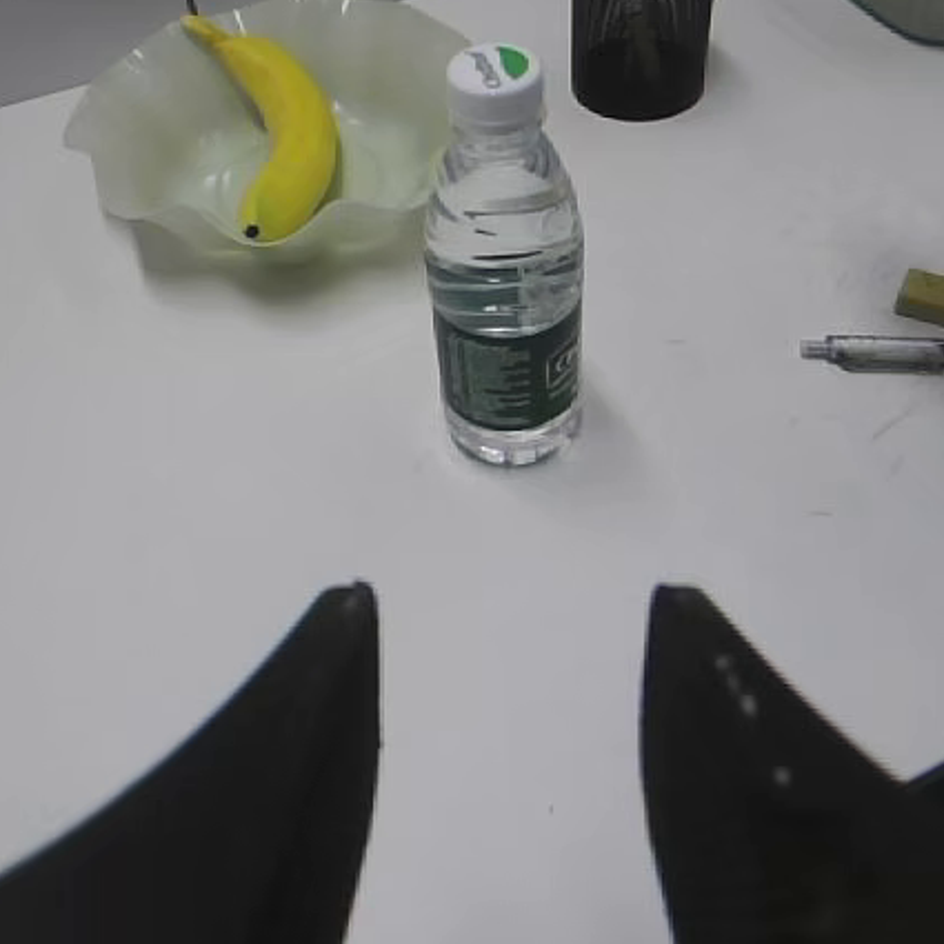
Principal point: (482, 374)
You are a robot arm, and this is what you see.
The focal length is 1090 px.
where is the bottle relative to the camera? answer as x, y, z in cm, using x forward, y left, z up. 36.8, -0.8, 5.0
